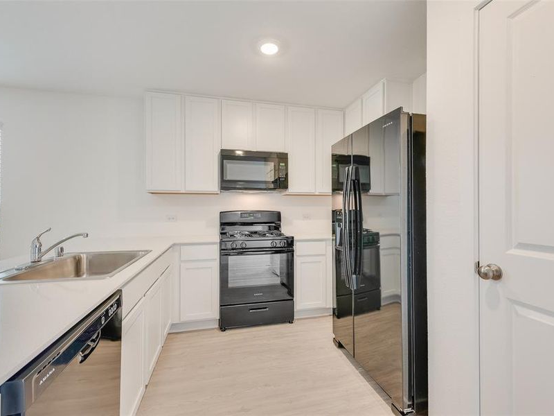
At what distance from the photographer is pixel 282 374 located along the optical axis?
1.98 metres

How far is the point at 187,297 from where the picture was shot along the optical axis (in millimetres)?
2656

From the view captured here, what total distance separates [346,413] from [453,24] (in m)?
2.24

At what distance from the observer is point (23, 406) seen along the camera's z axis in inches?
26.0

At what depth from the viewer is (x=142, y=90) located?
9.24 feet

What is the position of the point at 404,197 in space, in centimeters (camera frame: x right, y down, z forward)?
(74, -6, 152)

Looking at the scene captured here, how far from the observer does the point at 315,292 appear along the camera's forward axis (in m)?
2.97

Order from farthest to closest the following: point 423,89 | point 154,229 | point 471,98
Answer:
point 154,229 > point 423,89 > point 471,98

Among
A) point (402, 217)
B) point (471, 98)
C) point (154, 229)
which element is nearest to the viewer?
point (471, 98)

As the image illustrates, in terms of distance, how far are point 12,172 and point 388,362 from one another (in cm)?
391

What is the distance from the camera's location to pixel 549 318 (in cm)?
95

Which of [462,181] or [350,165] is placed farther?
[350,165]

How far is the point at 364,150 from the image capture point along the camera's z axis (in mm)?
1838

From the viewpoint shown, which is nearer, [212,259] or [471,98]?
[471,98]

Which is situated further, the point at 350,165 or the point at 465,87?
the point at 350,165

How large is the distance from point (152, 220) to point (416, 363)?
2.89m

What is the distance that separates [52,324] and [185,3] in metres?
1.79

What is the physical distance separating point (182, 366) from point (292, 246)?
1.45m

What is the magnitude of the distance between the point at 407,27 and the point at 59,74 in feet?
9.86

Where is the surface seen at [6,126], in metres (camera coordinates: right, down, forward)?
(-2.82, -0.85, 2.80)

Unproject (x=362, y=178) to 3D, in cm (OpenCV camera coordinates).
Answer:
(61, -21, 187)

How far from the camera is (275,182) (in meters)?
3.01

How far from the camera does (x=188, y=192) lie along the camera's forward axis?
293cm
